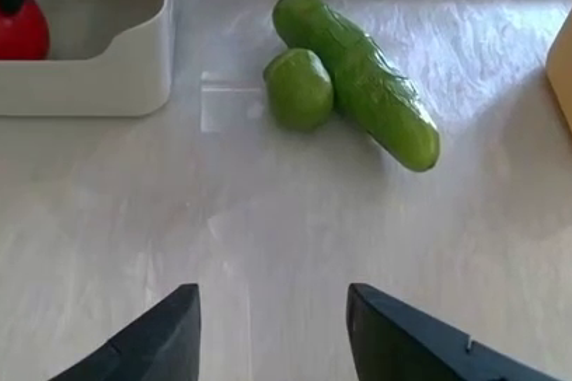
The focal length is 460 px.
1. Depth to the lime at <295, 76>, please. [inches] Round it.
~11 in
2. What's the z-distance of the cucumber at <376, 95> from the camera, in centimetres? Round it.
~29 cm
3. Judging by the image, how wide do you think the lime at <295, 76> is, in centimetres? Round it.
~4 cm
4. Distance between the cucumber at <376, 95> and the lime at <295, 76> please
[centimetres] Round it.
~5 cm
